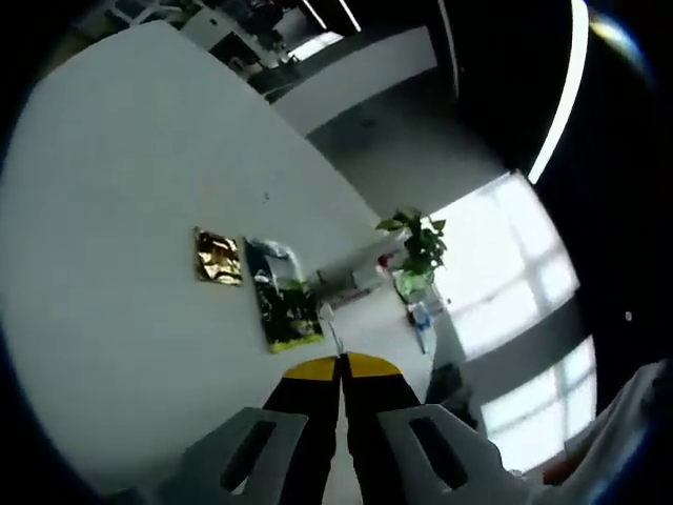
shallower of pixel (374, 238) and pixel (359, 78):
pixel (374, 238)
camera distance difference pixel (398, 190) vs pixel (267, 311) (meters):
2.42
viewer distance to pixel (399, 174) (meters):
2.69
pixel (498, 390) → pixel (374, 238) length (meters):
2.40
lens-to-pixel (474, 407) distance (meters):
1.78
viewer distance to pixel (498, 390) (meters):
1.70
